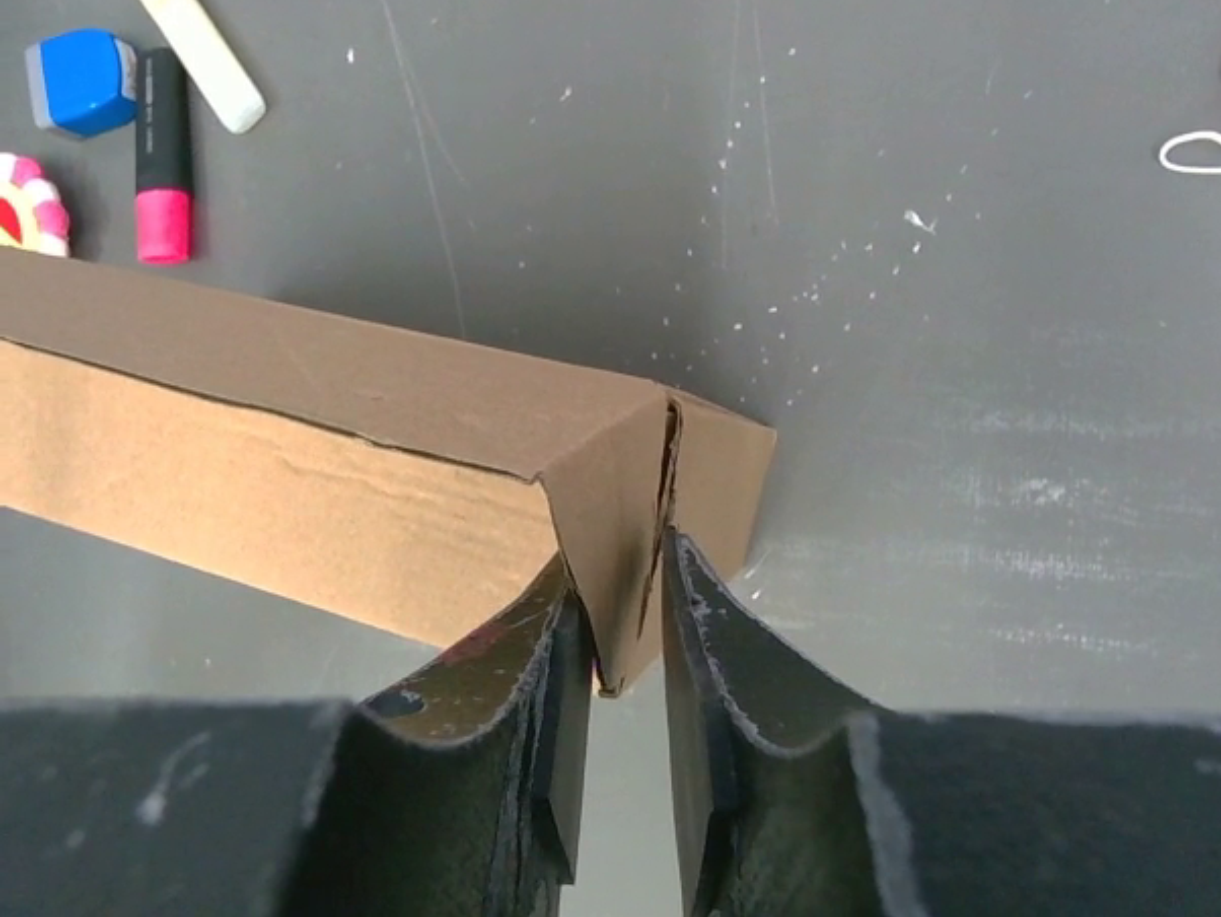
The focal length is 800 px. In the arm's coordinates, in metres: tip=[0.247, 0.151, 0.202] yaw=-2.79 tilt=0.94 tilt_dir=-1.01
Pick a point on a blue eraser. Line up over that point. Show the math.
Blue eraser: pixel (78, 69)
Where the gripper would land: (639, 545)
Offset right in the picture: about -0.334 m
Offset up in the picture: about 0.211 m
Picture right, in the arm's axes = (cos(yaw), sin(yaw)) = (cos(-2.79), sin(-2.79)) = (-0.939, -0.344)
Picture up, in the arm's axes = (-sin(yaw), cos(yaw)) = (0.344, -0.939)
Move = offset right * picture right + offset up * picture up = -0.334 * (-0.939, -0.344) + 0.211 * (0.344, -0.939) = (0.386, -0.083) m
Goal = tip + move = (0.247, 0.151) + (0.386, -0.083) = (0.633, 0.068) m
Length of the move = sqrt(0.386^2 + (-0.083)^2) = 0.395 m
Lined up to begin with (within 0.02 m)? 0.395 >= 0.02, so no
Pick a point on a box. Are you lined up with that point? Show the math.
Box: pixel (380, 475)
Where the gripper would land: (639, 545)
Offset right in the picture: about -0.050 m
Offset up in the picture: about 0.013 m
Picture right, in the arm's axes = (cos(yaw), sin(yaw)) = (cos(-2.79), sin(-2.79)) = (-0.939, -0.344)
Picture up, in the arm's axes = (-sin(yaw), cos(yaw)) = (0.344, -0.939)
Move = offset right * picture right + offset up * picture up = -0.050 * (-0.939, -0.344) + 0.013 * (0.344, -0.939) = (0.051, 0.005) m
Goal = tip + move = (0.247, 0.151) + (0.051, 0.005) = (0.298, 0.156) m
Length of the move = sqrt(0.051^2 + 0.005^2) = 0.051 m
Lined up (within 0.02 m)? 0.051 >= 0.02, so no
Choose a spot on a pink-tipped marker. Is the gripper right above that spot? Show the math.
Pink-tipped marker: pixel (165, 165)
Where the gripper would land: (639, 545)
Offset right in the picture: about -0.287 m
Offset up in the picture: about 0.162 m
Picture right, in the arm's axes = (cos(yaw), sin(yaw)) = (cos(-2.79), sin(-2.79)) = (-0.939, -0.344)
Picture up, in the arm's axes = (-sin(yaw), cos(yaw)) = (0.344, -0.939)
Move = offset right * picture right + offset up * picture up = -0.287 * (-0.939, -0.344) + 0.162 * (0.344, -0.939) = (0.325, -0.053) m
Goal = tip + move = (0.247, 0.151) + (0.325, -0.053) = (0.572, 0.098) m
Length of the move = sqrt(0.325^2 + (-0.053)^2) = 0.329 m
Lined up (within 0.02 m)? 0.329 >= 0.02, so no
